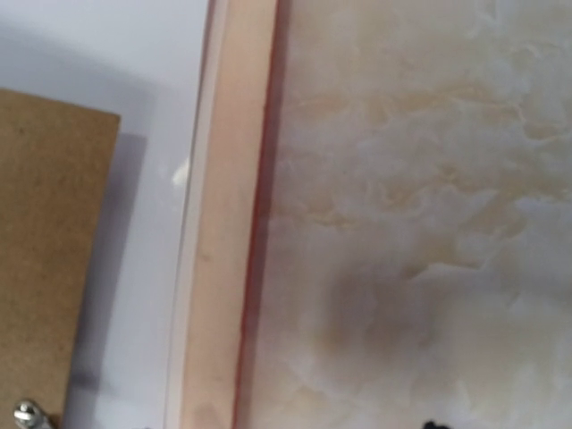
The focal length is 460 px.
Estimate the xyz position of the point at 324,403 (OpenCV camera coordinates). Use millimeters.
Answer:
(15, 63, 146)

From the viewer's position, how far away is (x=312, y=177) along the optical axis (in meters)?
0.154

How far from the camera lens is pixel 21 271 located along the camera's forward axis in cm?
11.9

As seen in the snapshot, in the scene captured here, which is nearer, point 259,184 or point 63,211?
point 63,211

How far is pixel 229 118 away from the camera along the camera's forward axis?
0.138m

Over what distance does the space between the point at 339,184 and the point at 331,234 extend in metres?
0.017

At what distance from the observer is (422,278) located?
0.151 meters

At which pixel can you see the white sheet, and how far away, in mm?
(170, 133), 154 mm

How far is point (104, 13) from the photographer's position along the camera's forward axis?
0.521 ft

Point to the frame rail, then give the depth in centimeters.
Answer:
(223, 224), 13.4 centimeters

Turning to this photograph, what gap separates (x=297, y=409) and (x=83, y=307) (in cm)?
8.1

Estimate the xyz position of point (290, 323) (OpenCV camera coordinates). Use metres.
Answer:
(0.003, 0.036, 0.149)

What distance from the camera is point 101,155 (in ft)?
0.405

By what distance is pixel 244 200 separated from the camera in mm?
135

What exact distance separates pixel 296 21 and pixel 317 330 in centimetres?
11.0

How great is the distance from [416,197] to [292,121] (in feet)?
0.164

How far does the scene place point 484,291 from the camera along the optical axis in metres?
0.150

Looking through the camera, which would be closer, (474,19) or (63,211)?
(63,211)
